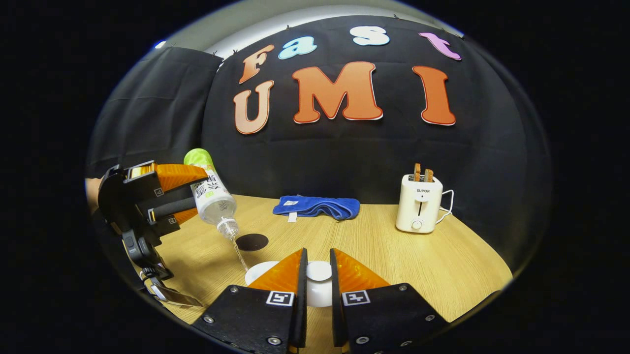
What's the z-distance of the smooth white teacup lid at (319, 271) from the camera? Reply in plain English.
That's 4.1 inches.
How much distance lies between the toaster at (420, 203) and the smooth white teacup lid at (319, 271), point to point? Reply in plain English.
My estimate is 12.9 inches.
what is distance of the toaster at (420, 203) to the camera
Reply in plain English.
Around 12.4 inches.
Find the real distance, not the image one, between point (293, 218) and point (208, 251). Reply in plain English.
12.5 inches
Judge whether point (293, 218) lies more than 30 inches away from the camera.
No.
How far away does point (238, 179) sit from the point where this was shot? Reply in plain English.
About 31.4 inches.
Measure how much further back point (400, 92) is relative to point (208, 251). Reply in plain English.
Point (400, 92) sits 4.1 inches further back.
depth from camera for point (322, 269)
Reply in plain English.
The camera is 4.3 inches from point (322, 269).
